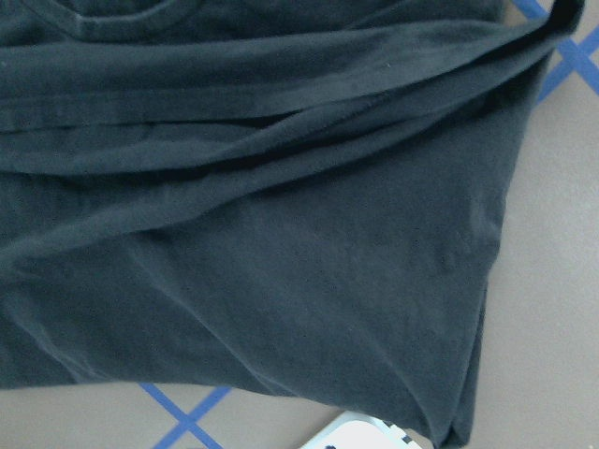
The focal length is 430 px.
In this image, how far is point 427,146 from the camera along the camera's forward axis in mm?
265

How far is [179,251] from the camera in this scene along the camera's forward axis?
1.005ft

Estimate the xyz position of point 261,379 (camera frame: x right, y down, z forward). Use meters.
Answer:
(-0.029, 0.116, 0.321)

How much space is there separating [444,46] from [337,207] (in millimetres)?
110

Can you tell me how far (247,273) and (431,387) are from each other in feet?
0.46

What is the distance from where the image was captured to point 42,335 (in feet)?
1.12

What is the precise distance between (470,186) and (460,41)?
3.26 inches

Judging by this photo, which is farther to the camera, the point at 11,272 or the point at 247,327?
the point at 11,272

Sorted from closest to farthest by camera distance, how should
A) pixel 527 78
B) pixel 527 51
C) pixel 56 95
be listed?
pixel 527 51
pixel 527 78
pixel 56 95

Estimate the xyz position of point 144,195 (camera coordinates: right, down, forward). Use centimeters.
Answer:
(-10.6, -1.9, 29.5)

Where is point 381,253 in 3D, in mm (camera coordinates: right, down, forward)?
(51, 19, 276)

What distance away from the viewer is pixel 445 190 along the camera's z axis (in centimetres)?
26.5

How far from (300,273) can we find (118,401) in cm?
21.2

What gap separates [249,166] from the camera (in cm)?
27.1

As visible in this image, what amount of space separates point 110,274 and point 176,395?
0.11 meters

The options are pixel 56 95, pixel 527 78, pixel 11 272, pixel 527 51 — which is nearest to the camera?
pixel 527 51

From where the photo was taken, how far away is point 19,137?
1.013ft

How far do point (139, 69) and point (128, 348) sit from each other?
8.15 inches

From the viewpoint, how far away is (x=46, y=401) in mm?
376

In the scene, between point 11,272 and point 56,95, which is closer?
point 56,95

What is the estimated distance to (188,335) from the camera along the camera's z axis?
32.5cm

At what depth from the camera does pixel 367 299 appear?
0.905ft
